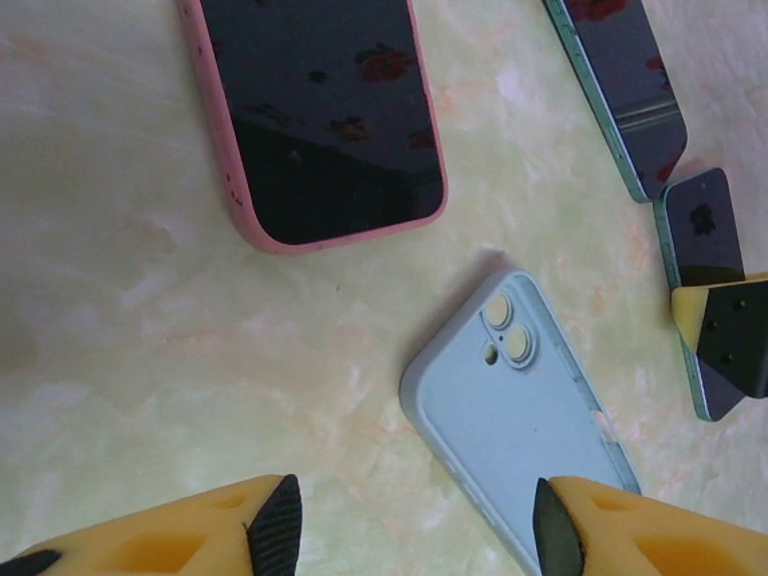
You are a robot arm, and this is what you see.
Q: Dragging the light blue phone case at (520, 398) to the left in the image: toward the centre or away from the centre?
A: Toward the centre.
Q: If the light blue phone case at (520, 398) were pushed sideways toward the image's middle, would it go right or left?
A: Left.
